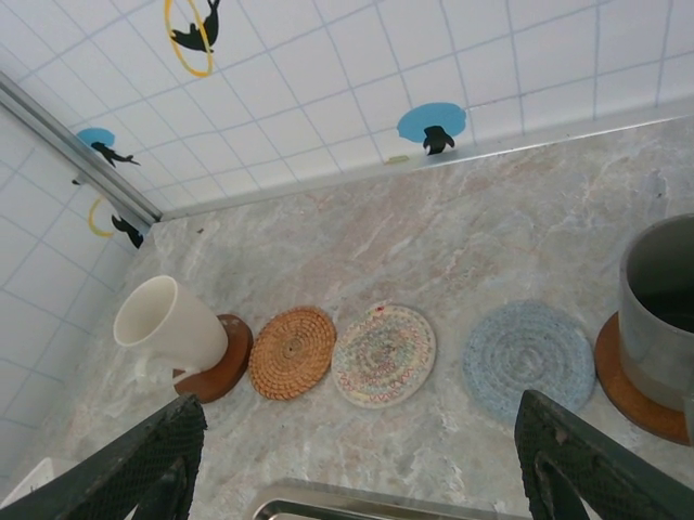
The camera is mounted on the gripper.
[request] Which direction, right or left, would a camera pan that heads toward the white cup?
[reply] Left
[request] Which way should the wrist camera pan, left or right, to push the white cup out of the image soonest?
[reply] Right
